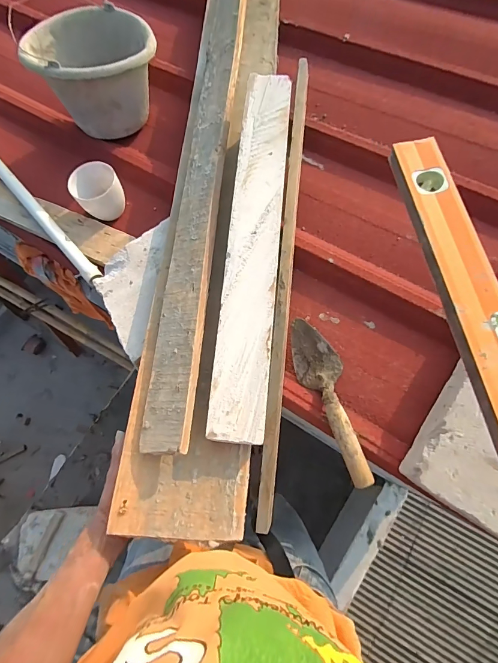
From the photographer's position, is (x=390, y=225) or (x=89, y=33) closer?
(x=390, y=225)

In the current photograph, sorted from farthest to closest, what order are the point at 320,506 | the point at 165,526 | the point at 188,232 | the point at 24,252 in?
the point at 24,252 → the point at 320,506 → the point at 188,232 → the point at 165,526

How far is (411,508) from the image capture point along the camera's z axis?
0.999 meters

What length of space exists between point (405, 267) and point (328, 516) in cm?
97.6

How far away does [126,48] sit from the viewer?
0.764 meters

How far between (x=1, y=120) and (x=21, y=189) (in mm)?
257

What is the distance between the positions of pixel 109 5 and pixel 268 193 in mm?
623

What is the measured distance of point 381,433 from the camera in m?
0.561

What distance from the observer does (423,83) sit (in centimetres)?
75.7

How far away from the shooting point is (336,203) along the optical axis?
2.286ft

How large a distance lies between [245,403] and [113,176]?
1.792ft

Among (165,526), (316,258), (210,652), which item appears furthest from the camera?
(316,258)

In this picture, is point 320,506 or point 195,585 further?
point 320,506

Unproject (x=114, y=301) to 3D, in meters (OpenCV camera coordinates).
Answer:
(-0.232, -0.051, 0.594)

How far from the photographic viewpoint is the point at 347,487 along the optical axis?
49.08 inches

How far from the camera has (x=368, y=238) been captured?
0.671 metres

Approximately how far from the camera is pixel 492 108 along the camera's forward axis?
714 millimetres

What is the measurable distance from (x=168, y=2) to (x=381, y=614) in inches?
78.02

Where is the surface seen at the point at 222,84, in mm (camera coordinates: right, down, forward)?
(-52, -485, 677)

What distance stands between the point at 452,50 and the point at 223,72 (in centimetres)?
51.7

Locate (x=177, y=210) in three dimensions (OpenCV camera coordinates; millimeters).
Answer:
(-124, -211, 601)

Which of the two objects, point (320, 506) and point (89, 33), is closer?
point (89, 33)

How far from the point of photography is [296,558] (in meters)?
0.541
